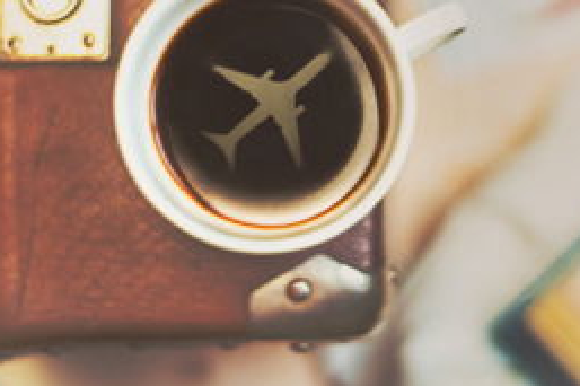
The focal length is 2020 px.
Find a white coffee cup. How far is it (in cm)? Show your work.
Location: (371, 53)
Endpoints: (122, 156), (466, 21)
Span in pixels = sqrt((466 - 122)^2 + (156 - 21)^2) = 370 px
Actual span ≈ 12.4 cm
Distance = focal length * actual span / span in pixels = 2020 * 12.4 / 370 = 67.7 cm
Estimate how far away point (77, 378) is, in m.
0.848
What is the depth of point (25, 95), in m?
0.732
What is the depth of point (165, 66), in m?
0.684
